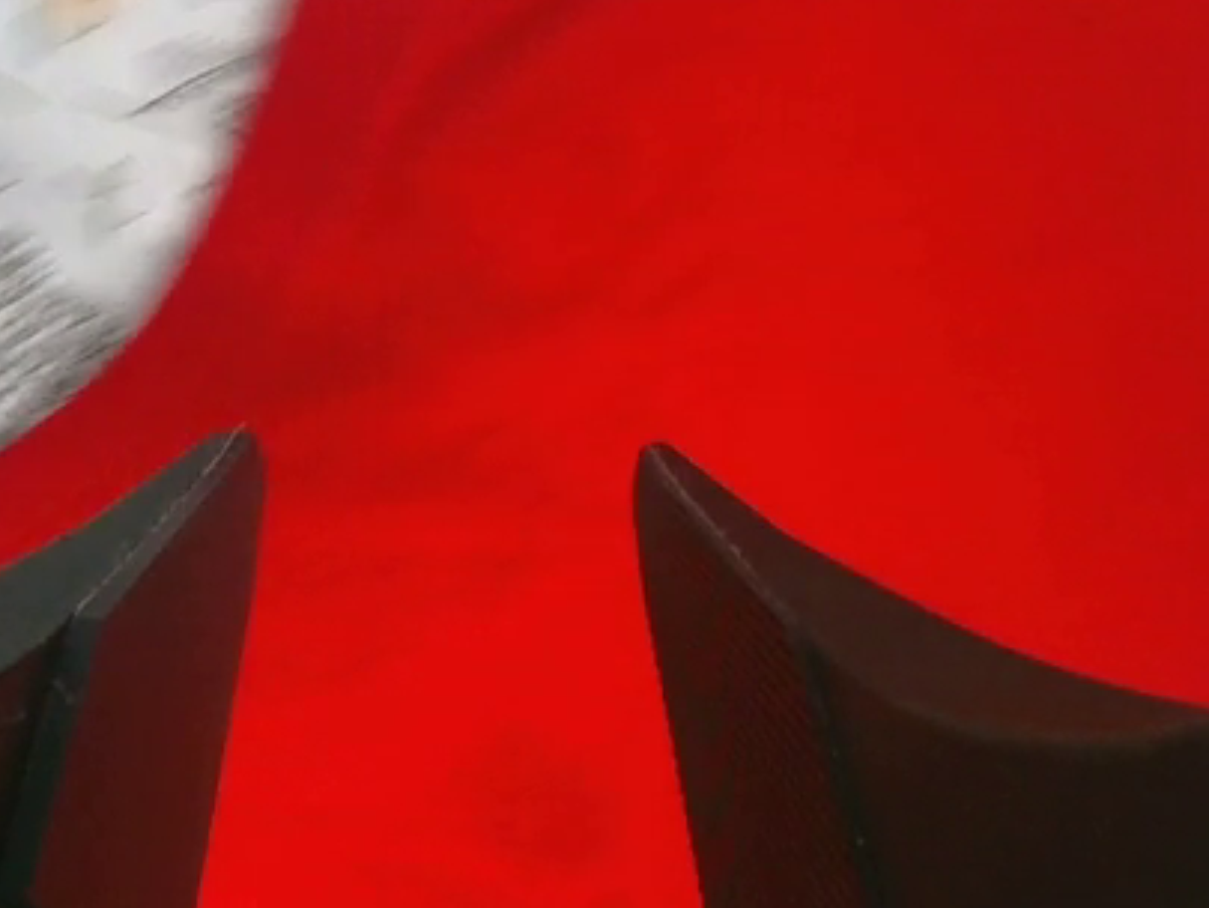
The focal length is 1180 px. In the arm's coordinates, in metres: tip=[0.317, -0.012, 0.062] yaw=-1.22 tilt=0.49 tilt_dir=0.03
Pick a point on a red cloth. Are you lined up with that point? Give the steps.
Red cloth: pixel (861, 73)
Spot straight below the gripper: (391, 313)
Offset right in the image ≈ 0.075 m
Offset up in the image ≈ 0.039 m
Image right, in the arm's axes = (cos(yaw), sin(yaw)) = (cos(-1.22), sin(-1.22)) = (0.344, -0.939)
Image up, in the arm's axes = (-sin(yaw), cos(yaw)) = (0.939, 0.344)
Move = offset right * image right + offset up * image up = 0.075 * (0.344, -0.939) + 0.039 * (0.939, 0.344) = (0.062, -0.057) m
Goal = tip + move = (0.317, -0.012) + (0.062, -0.057) = (0.379, -0.069) m
Length of the move = sqrt(0.062^2 + (-0.057)^2) = 0.084 m
Lined up (within 0.02 m)? 0.084 >= 0.02, so no
